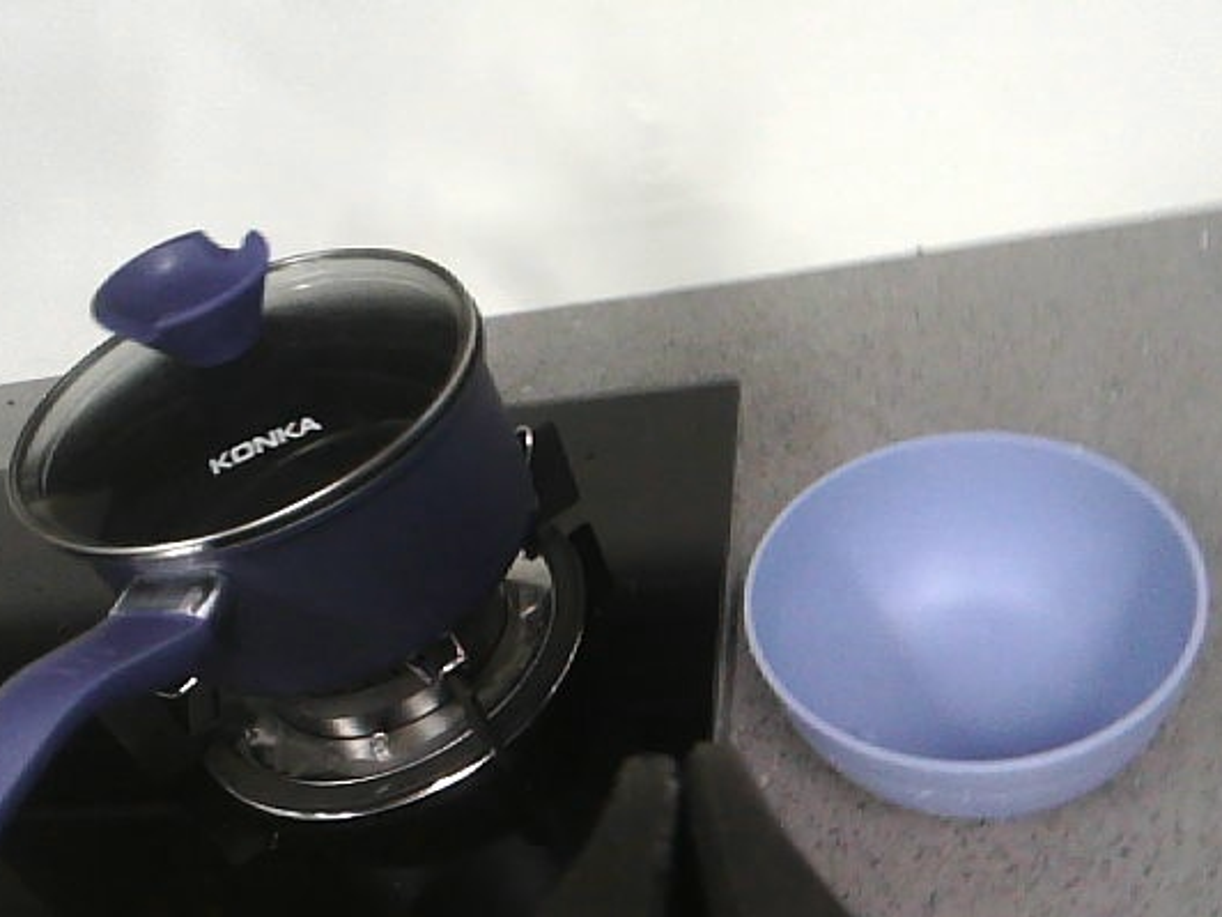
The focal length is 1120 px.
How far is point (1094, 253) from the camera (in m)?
0.618
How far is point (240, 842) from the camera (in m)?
0.448
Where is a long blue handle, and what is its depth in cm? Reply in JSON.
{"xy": [63, 715], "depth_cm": 30.1}
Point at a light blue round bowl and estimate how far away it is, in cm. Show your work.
Location: (979, 623)
Endpoints: (836, 470), (1128, 762)
Size in pixels = sqrt((1128 - 836)^2 + (762 - 470)^2) = 413 px
Actual size: about 15.0 cm
Depth = focal length * actual size / size in pixels = 1120 * 15.0 / 413 = 40.7 cm
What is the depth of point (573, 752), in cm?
44.7
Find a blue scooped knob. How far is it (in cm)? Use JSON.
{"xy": [184, 286], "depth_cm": 38.7}
